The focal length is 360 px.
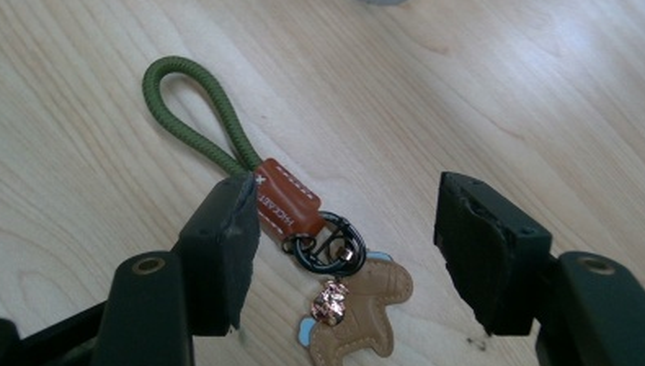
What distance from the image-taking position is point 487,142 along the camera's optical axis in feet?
0.641

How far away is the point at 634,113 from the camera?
223 mm

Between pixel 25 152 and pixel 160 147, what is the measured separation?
53mm

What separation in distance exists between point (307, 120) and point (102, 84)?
95mm

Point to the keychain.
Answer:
(301, 229)

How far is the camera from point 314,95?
17.9 centimetres

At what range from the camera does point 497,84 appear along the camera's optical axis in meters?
0.204

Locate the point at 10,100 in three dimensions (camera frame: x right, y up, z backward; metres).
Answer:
(-0.133, 0.035, -0.149)

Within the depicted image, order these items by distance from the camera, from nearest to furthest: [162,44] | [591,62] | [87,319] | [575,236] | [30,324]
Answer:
1. [87,319]
2. [30,324]
3. [162,44]
4. [575,236]
5. [591,62]

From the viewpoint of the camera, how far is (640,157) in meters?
0.217

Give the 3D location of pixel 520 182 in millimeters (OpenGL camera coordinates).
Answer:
(109, 1, -196)

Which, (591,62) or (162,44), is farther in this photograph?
(591,62)

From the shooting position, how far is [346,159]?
0.176 m

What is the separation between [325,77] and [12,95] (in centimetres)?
13.9

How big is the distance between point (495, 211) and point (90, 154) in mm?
158

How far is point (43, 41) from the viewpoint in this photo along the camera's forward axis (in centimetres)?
15.5

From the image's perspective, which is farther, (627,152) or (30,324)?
(627,152)

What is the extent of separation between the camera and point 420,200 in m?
0.181
